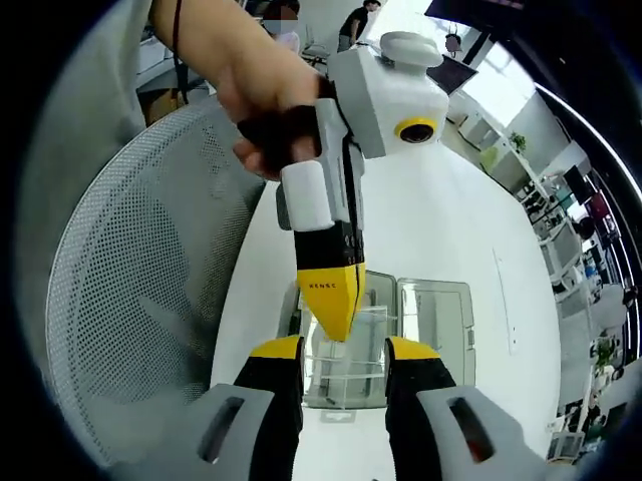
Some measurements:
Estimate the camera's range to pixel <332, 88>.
~9.6 centimetres
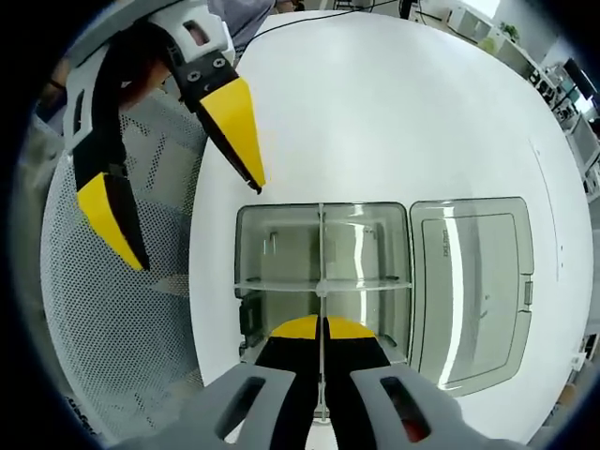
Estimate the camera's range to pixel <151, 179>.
~15.7 centimetres
